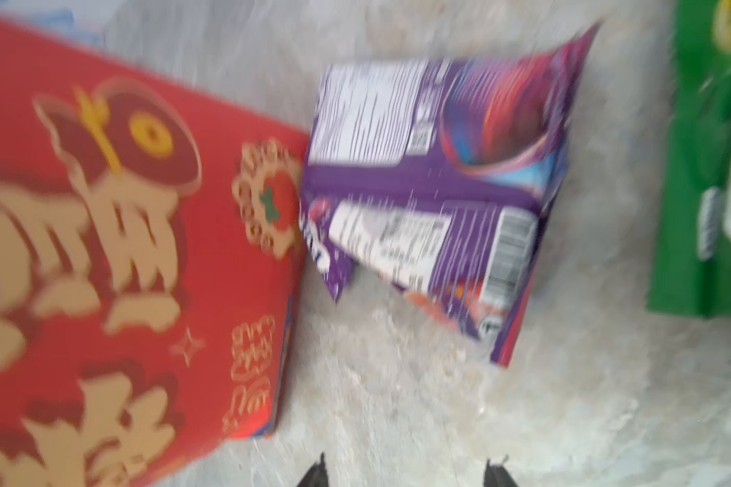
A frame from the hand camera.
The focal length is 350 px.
Which direction of camera yaw, left or right, would take the red paper bag near column 95, row 243 farther from the middle of the image? Right.
Scanning this image left to right, as in English, would you reach the red paper bag near column 95, row 243 after or before the centre? Before.
